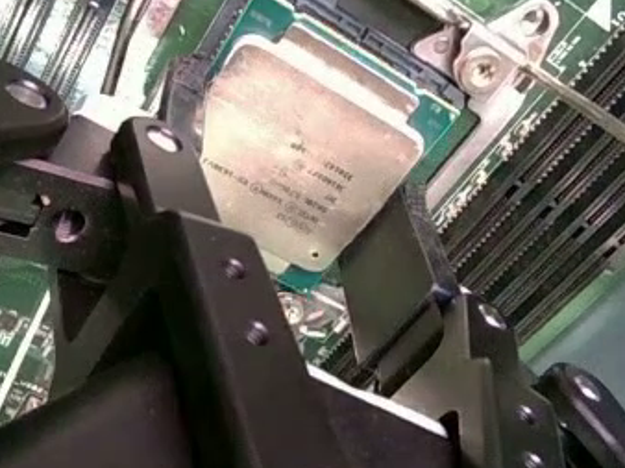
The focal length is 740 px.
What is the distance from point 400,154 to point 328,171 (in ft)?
0.048

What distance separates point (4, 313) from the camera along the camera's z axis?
7.03 inches

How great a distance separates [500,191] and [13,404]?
0.139 m

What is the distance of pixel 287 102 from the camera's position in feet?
0.461

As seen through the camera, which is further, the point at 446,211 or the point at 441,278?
the point at 446,211

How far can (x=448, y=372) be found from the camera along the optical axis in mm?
115

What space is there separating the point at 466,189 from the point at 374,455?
0.304ft

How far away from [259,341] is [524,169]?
10.0 cm

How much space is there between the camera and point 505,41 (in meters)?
0.148

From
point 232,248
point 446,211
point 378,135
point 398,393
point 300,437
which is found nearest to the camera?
point 300,437

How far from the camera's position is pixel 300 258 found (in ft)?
0.531

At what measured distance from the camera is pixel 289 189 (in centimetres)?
15.2

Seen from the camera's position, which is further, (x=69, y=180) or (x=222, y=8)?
(x=222, y=8)

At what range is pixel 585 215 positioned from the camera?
169mm

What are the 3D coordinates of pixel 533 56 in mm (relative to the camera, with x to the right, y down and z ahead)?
(44, -35, 151)

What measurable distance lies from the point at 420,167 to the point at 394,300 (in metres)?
0.035

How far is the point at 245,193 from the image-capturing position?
15.1 cm

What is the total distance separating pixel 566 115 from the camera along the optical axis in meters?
0.155

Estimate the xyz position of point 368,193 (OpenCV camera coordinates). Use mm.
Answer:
(11, -8, 153)

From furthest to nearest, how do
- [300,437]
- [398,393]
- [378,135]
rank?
[378,135]
[398,393]
[300,437]

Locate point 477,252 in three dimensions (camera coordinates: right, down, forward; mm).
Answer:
(38, 4, 176)

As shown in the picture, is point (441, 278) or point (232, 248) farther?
point (441, 278)

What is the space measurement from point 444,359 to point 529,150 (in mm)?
63
